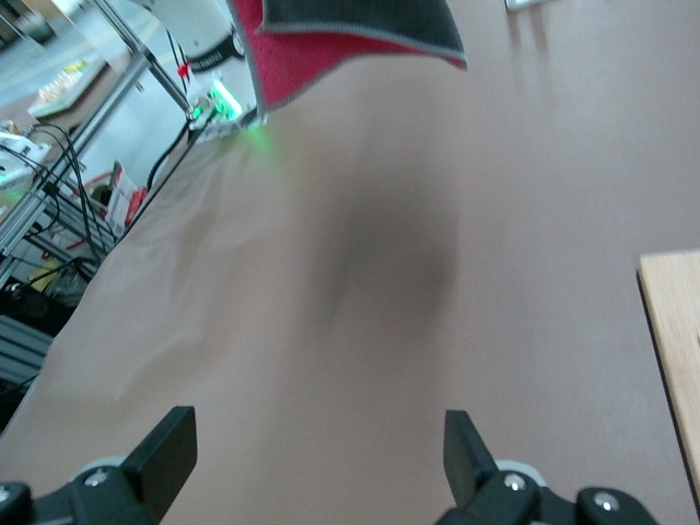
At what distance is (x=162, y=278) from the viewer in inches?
27.94

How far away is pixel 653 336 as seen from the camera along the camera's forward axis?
36.8cm

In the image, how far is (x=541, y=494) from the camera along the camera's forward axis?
3.94 inches

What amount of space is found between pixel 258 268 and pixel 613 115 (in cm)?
51.2

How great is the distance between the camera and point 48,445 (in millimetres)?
594

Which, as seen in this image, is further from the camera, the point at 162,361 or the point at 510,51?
the point at 510,51

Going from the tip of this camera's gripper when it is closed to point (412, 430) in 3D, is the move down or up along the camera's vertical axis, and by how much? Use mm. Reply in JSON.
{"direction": "down", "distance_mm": 100}

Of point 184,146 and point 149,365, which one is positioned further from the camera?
point 184,146

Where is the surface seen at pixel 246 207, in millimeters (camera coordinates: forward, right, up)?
(727, -182, 98)

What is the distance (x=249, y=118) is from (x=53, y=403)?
0.639 metres

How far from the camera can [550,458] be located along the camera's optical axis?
348mm

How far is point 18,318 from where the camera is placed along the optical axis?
1203mm

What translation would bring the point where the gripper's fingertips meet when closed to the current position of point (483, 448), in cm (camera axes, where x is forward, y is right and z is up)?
(-4.3, 4.8, 0.7)

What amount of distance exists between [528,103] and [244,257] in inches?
18.62

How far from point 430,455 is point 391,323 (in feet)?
0.485

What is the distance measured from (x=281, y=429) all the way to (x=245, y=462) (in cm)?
5.2

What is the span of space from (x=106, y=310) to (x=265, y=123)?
0.468 m

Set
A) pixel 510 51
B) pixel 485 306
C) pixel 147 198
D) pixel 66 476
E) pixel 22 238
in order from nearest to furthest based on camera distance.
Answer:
pixel 485 306, pixel 66 476, pixel 510 51, pixel 147 198, pixel 22 238

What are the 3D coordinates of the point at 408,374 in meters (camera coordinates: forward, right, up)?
(0.441, 0.058, -0.115)

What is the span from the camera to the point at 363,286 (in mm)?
530

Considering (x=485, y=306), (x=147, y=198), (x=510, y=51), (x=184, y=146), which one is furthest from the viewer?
(x=184, y=146)

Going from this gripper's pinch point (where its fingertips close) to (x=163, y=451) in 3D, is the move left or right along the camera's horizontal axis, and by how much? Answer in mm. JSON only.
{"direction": "left", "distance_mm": 45}

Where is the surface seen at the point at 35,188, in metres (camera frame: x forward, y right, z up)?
(1.257, -0.951, 0.227)

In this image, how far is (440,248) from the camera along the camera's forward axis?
51.4cm

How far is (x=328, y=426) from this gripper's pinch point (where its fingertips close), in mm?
301

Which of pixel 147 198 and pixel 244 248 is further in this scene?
pixel 147 198

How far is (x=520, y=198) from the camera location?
1.668ft
